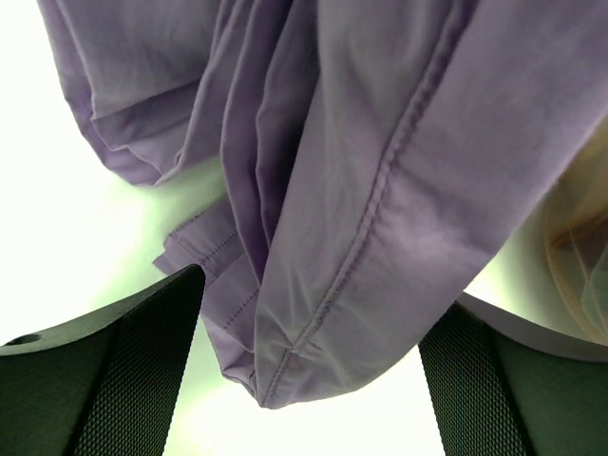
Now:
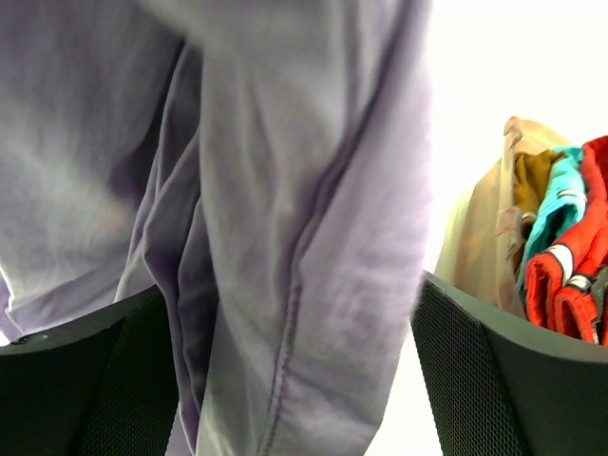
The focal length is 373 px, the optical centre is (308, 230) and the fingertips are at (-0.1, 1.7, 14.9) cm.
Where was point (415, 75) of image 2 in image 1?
out of view
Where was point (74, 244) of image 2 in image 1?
[152, 34]
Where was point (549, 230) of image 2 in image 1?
out of view
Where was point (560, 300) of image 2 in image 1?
out of view
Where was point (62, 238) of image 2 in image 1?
[139, 20]
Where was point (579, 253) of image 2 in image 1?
out of view
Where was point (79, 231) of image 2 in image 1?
[157, 15]
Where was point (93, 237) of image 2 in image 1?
[173, 29]
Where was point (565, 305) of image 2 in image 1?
out of view
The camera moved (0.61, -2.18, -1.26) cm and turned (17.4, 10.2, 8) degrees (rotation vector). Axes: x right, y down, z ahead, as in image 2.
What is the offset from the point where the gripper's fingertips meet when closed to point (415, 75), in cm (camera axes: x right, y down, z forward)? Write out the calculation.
Same point in image 1: out of view, so can't triangulate
Depth ≈ 6.5 cm
Right of the camera = (x − centre x) × depth ÷ focal length = (415 − 308) × 6.5 ÷ 373 = 1.9 cm
Down from the camera = (y − centre y) × depth ÷ focal length = (75 − 230) × 6.5 ÷ 373 = -2.7 cm
From the fingertips = (right, down, depth) − fingertips = (1.9, -2.7, 6.5) − (-0.1, 1.7, 14.9) = (2.0, -4.4, -8.4) cm
Between the fingers? no
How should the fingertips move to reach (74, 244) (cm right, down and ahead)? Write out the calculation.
Same point in image 1: (152, 34)
Lens distortion: small
Corrected for the turn = (152, 34) rotated by (-17.4, -10.2, -8) degrees = (69, 177)
Parallax in y = 177 − 244 = -67 px
Pixels from centre = 177 − 230 = -53 px
Depth = (focal length × move down − pixels from centre × move ahead) ÷ parallax = (373 × (-2.18) − (-53) × (-1.26)) ÷ (-67) = (-813.14 − 66.78) ÷ (-67) = -879.92 ÷ (-67) = 13.1 cm
Right of the camera = (x − centre x) × depth ÷ focal length = (74 − 308) × 13.1 ÷ 373 = -8.2 cm
Down from the camera = (y − centre y) × depth ÷ focal length = (244 − 230) × 13.1 ÷ 373 = 0.5 cm
From the fingertips = (right, down, depth) − fingertips = (-8.2, 0.5, 13.1) − (-0.1, 1.7, 14.9) = (-8.1, -1.2, -1.8) cm
Between the fingers? no
